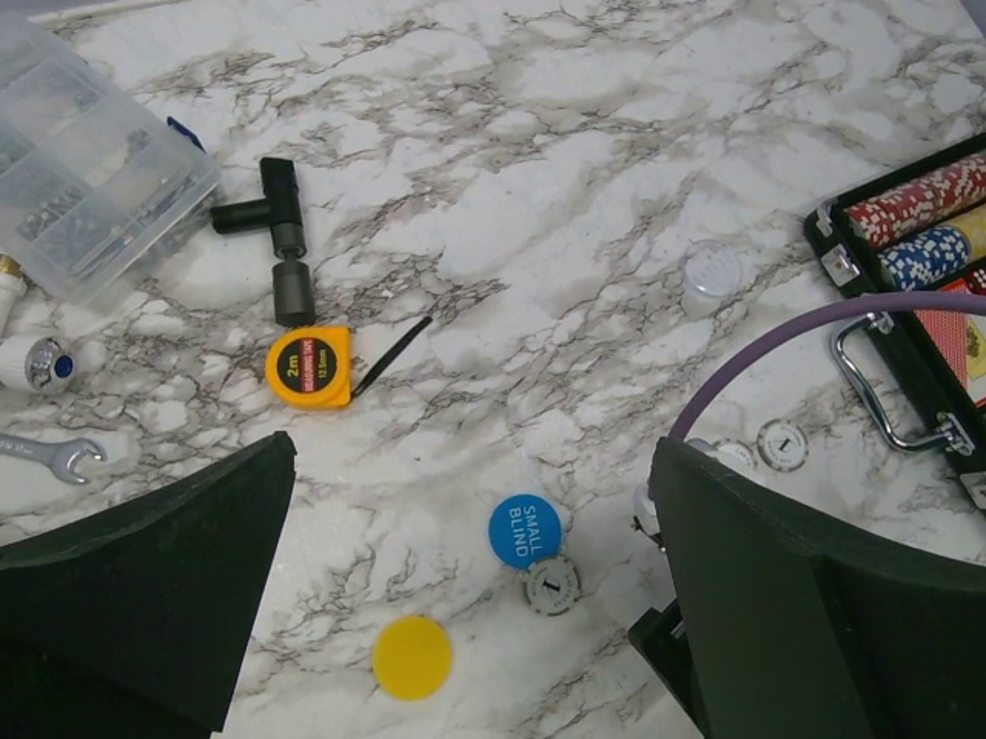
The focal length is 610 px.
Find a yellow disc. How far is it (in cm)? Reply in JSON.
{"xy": [412, 653], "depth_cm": 38.5}
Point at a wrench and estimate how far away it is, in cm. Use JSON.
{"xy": [63, 454], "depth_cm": 39.2}
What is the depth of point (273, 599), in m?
0.385
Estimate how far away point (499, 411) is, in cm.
43.6
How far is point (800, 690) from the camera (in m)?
0.079
